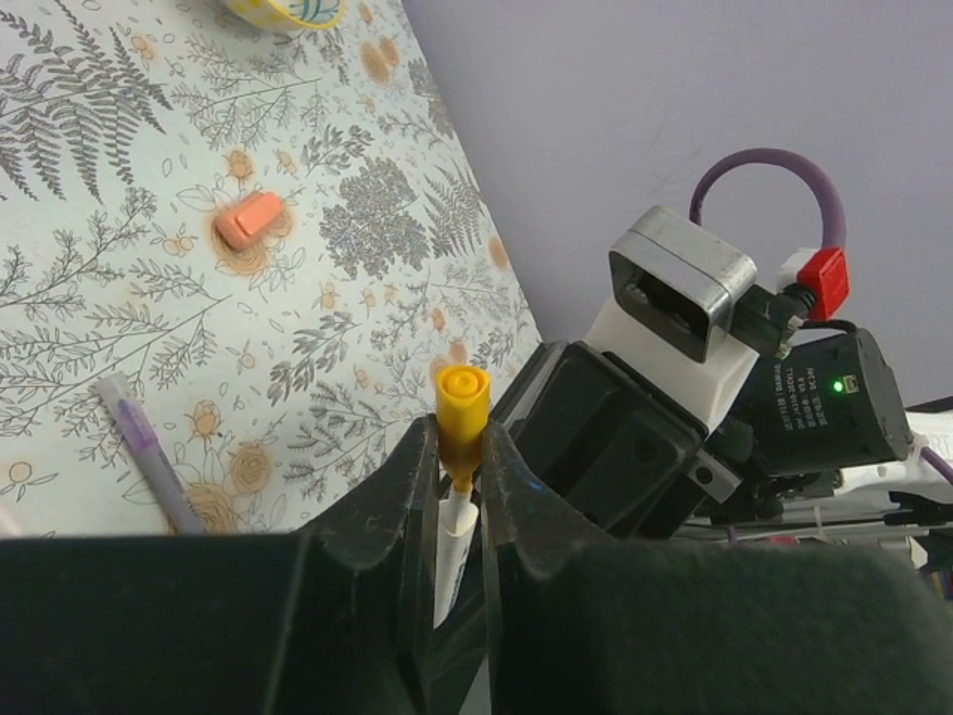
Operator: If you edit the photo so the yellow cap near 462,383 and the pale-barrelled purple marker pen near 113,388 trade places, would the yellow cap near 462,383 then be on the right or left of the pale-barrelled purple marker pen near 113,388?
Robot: Left
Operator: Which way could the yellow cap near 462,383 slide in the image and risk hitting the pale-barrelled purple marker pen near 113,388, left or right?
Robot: Left
